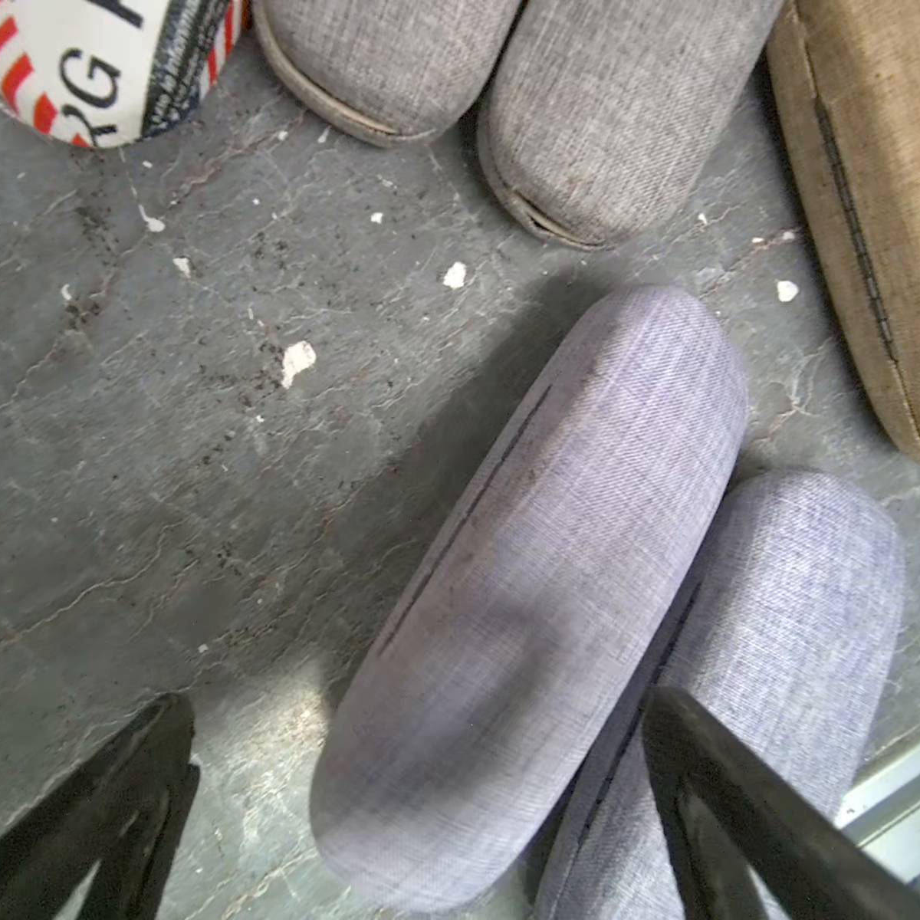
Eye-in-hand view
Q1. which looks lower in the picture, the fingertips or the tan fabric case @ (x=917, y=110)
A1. the fingertips

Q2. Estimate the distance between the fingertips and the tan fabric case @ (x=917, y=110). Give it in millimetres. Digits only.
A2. 192

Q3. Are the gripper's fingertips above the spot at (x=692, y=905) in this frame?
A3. yes

